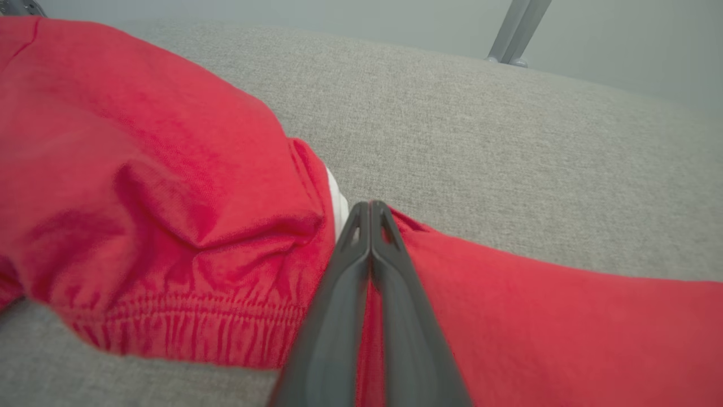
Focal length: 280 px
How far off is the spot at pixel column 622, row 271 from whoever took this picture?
12.6 cm.

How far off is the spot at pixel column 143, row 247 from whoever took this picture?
7.3 cm.

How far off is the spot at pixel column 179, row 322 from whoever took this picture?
7.4 cm.

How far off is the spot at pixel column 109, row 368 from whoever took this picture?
8.9 cm.

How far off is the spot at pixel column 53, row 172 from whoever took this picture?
6.0 cm.

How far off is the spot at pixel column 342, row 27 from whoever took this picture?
53.2 cm.

